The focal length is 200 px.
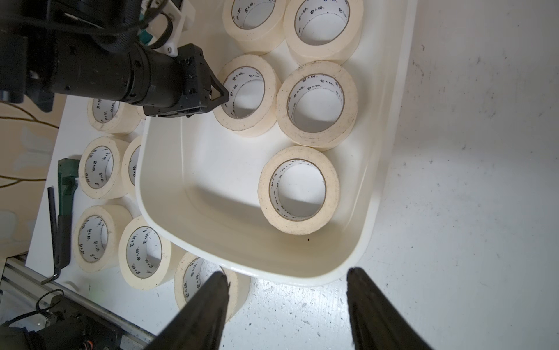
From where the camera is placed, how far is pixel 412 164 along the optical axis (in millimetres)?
267

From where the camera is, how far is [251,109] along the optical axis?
1.125 ft

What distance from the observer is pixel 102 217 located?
36.7 centimetres

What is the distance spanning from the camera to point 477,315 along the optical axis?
0.762 ft

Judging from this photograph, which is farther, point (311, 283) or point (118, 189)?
point (118, 189)

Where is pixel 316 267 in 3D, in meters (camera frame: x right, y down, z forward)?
(0.038, 0.100, 0.220)

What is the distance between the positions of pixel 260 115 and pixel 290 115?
4.6 centimetres

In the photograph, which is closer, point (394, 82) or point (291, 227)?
point (394, 82)

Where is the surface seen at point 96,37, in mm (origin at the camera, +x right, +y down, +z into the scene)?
(-146, -98, 153)

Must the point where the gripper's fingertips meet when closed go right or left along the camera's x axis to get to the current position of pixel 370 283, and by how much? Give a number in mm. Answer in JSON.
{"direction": "right", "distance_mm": 36}

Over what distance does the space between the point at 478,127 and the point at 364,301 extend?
299 millimetres

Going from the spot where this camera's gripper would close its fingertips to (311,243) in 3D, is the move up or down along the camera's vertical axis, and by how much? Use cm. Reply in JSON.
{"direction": "down", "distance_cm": 4.7}

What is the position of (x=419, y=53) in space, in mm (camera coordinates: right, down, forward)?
(197, -158, 279)

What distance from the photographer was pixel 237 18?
35.3 cm

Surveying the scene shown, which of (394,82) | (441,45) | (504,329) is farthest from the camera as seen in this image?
(441,45)

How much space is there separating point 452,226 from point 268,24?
0.37m

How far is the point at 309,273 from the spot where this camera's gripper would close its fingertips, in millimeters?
128

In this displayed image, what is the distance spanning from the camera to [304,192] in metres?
0.30

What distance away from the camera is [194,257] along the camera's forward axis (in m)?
0.31

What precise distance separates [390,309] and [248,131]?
0.28 meters

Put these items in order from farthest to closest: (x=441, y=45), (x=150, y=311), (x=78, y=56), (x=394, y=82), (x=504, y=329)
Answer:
(x=150, y=311)
(x=441, y=45)
(x=504, y=329)
(x=394, y=82)
(x=78, y=56)

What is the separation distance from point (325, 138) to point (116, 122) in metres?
0.41

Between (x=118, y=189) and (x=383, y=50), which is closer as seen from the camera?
(x=383, y=50)

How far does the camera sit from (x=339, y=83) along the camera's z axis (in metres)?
0.27

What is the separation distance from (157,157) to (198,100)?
146 mm

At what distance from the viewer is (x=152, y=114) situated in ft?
0.80

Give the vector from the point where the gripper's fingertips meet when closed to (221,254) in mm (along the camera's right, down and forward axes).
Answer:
(-75, 44, 146)
